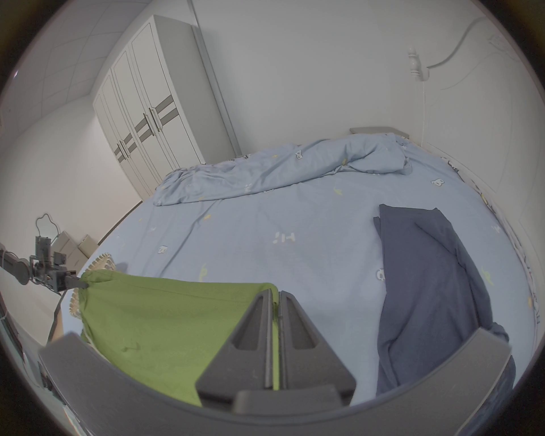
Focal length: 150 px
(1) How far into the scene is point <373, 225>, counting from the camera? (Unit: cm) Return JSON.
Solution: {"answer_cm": 28.2}
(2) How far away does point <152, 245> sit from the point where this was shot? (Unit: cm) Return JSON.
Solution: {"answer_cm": 43.9}
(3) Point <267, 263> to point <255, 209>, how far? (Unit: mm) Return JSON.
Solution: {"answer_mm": 201}
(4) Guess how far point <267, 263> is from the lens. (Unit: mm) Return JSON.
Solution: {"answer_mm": 284}
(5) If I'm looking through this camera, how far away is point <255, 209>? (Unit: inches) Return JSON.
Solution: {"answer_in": 17.5}
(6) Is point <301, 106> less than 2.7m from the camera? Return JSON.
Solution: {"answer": true}
